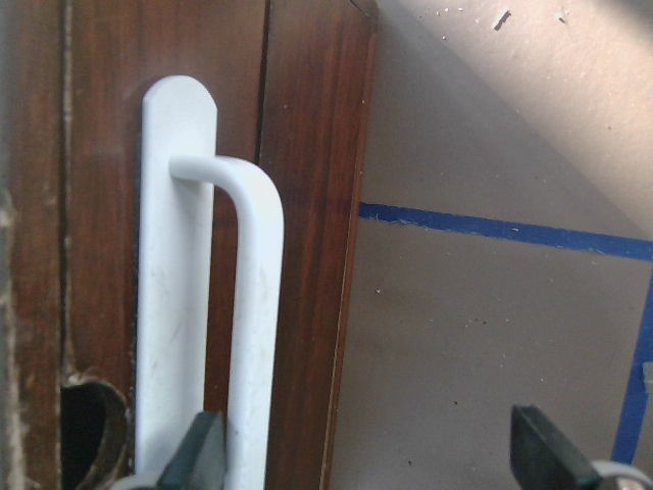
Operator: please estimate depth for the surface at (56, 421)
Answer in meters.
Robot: roughly 0.116 m
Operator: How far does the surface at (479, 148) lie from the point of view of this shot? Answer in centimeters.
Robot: roughly 25.4 cm
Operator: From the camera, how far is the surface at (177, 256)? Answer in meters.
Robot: roughly 0.139 m
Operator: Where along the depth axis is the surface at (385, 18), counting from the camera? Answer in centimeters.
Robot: roughly 26.8 cm
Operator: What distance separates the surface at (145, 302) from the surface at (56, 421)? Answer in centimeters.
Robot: roughly 3.6 cm
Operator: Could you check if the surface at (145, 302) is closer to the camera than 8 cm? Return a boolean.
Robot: false
